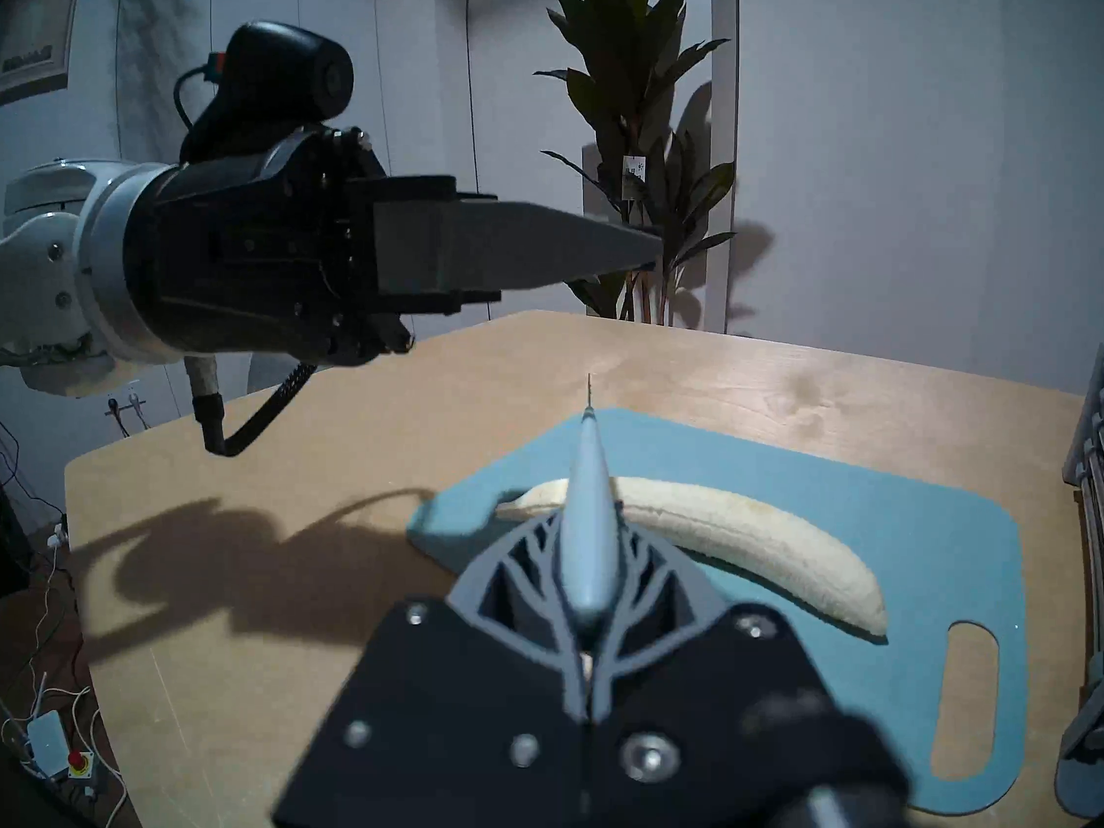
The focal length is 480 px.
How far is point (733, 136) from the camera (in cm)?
148.9
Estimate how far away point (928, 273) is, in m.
1.29
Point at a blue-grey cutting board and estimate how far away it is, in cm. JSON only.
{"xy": [848, 480], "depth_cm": 26.5}
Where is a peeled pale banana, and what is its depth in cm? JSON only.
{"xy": [746, 535], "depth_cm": 19.5}
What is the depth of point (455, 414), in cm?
38.1
